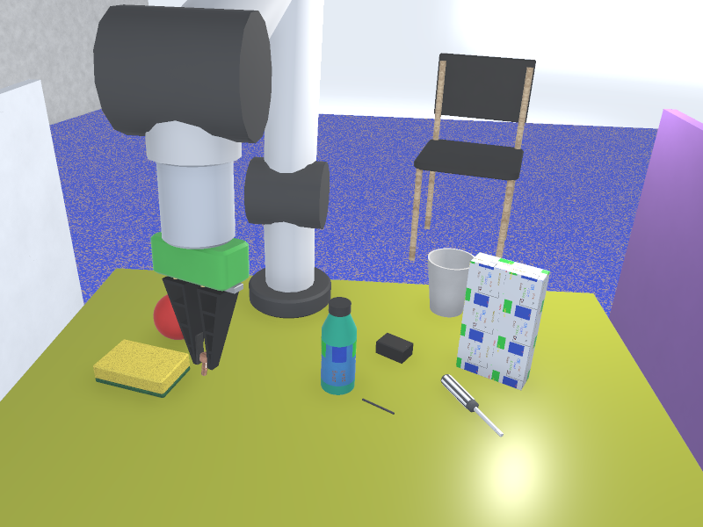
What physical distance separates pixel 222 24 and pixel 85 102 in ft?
16.673

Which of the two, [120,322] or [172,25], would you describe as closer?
[172,25]

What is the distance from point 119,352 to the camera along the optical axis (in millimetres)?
865

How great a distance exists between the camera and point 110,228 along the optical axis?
2.973 metres

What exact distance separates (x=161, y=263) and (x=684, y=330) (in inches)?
28.87

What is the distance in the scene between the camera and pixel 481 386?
2.849ft

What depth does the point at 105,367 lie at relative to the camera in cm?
83.3

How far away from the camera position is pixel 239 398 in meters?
0.828

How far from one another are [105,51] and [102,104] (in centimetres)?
4.2

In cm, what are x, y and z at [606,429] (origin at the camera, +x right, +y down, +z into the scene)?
(33.4, 21.6, 79.6)

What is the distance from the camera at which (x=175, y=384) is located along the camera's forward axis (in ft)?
2.772

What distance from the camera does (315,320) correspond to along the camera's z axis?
39.79 inches

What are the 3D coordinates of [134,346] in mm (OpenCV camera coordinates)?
(-314, 120, 879)

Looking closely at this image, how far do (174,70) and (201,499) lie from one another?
457mm

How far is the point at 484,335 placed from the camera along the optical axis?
2.820 ft

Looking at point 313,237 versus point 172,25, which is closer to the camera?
point 172,25

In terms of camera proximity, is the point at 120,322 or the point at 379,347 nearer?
the point at 379,347
